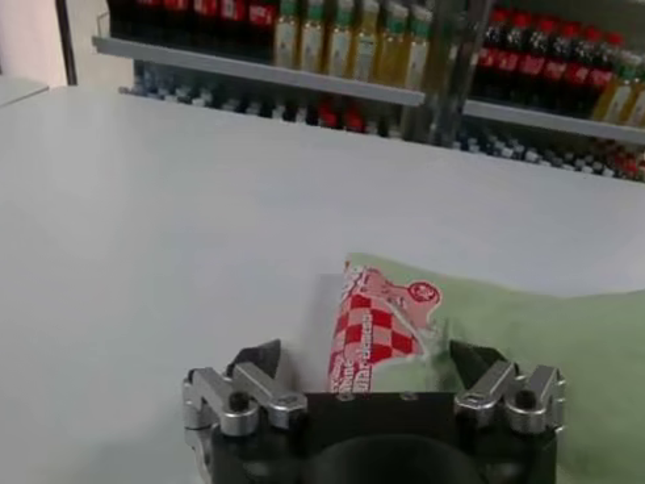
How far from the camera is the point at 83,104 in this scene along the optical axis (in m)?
0.502

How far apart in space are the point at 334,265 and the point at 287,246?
0.127ft

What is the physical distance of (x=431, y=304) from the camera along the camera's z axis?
280 mm

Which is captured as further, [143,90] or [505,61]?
[143,90]

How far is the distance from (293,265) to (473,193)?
249mm

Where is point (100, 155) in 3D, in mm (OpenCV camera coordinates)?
(-201, -78, 401)

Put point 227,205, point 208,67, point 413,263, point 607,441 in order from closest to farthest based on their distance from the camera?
1. point 607,441
2. point 413,263
3. point 227,205
4. point 208,67

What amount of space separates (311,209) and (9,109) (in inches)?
13.28

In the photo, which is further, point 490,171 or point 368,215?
point 490,171

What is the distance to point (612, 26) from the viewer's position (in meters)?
1.434

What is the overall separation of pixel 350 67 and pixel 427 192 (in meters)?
0.866

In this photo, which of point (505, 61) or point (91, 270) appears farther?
point (505, 61)

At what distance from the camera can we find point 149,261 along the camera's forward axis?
0.288m

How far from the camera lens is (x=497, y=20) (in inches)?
45.16

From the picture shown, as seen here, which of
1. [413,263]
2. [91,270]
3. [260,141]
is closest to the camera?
[91,270]

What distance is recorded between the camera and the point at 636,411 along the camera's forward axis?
22.1cm

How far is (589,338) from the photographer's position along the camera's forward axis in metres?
0.266

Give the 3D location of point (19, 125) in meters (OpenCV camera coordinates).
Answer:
(-0.292, -0.112, 0.430)

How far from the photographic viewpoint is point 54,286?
25.6 centimetres

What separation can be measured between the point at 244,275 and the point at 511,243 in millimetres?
241

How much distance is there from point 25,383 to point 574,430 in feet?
0.869

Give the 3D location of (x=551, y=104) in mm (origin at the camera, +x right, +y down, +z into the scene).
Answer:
(682, -409, 1262)

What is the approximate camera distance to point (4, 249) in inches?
10.86
